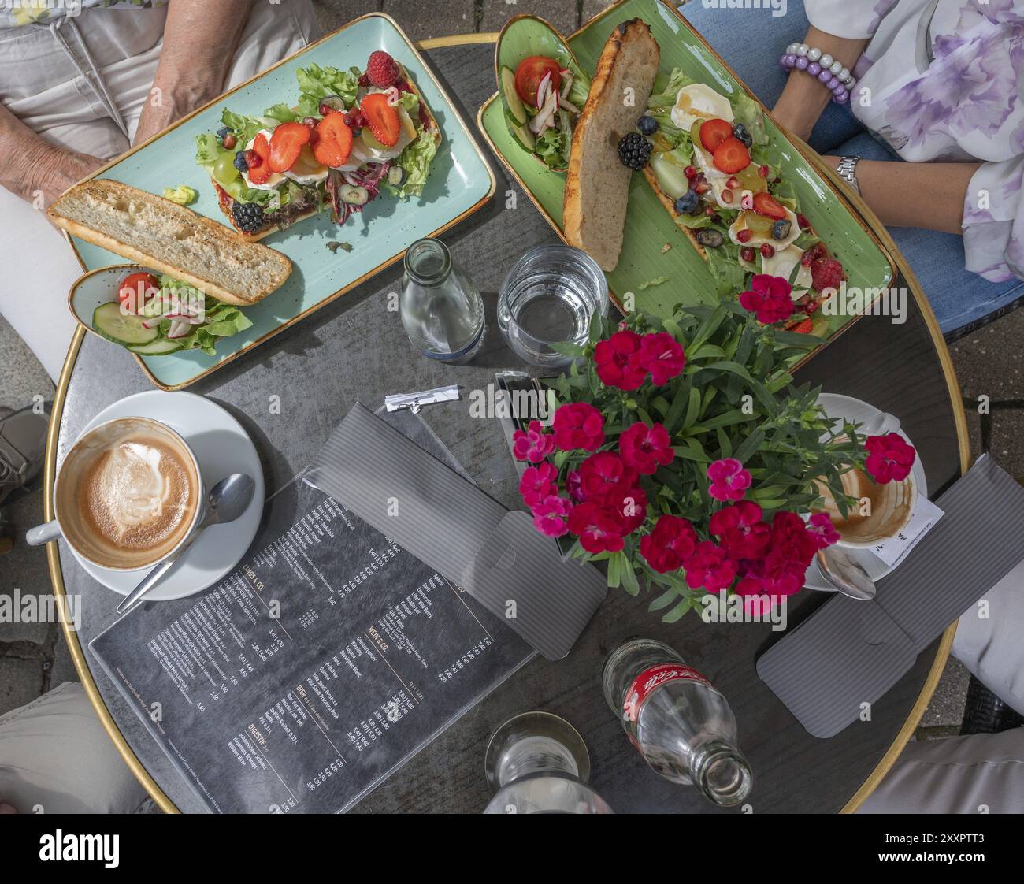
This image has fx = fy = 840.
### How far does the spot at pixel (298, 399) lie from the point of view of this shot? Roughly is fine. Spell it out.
sixty-four centimetres

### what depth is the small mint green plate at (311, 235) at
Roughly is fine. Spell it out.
sixty-six centimetres

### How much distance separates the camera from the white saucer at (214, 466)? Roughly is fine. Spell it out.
sixty-two centimetres

